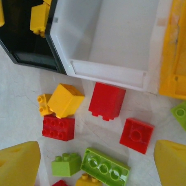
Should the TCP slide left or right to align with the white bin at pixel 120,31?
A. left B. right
B. right
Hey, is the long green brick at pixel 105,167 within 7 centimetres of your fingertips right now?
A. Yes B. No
B. No
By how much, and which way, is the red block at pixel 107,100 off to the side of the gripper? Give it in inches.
Right 0.5 inches
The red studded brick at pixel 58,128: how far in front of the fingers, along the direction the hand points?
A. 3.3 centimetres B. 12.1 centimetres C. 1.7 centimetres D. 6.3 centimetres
B. 12.1 centimetres
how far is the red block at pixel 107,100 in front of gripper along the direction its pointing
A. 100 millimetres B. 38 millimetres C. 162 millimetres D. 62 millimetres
A. 100 millimetres
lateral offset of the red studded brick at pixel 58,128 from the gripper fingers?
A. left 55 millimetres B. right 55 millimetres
A. left 55 millimetres
